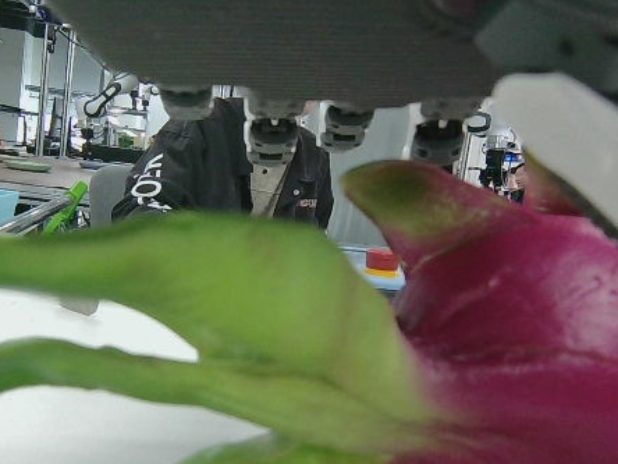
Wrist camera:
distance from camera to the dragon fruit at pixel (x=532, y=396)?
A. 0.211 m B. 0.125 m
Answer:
B.
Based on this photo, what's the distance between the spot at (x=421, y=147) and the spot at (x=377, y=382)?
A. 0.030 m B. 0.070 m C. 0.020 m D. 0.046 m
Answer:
B.
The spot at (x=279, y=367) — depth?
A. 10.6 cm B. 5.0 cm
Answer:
A.
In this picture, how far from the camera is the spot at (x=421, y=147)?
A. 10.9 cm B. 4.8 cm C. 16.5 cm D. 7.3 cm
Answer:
C.
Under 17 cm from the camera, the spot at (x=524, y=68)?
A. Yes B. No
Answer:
A.
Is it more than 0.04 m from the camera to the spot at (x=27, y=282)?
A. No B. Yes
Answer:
B.
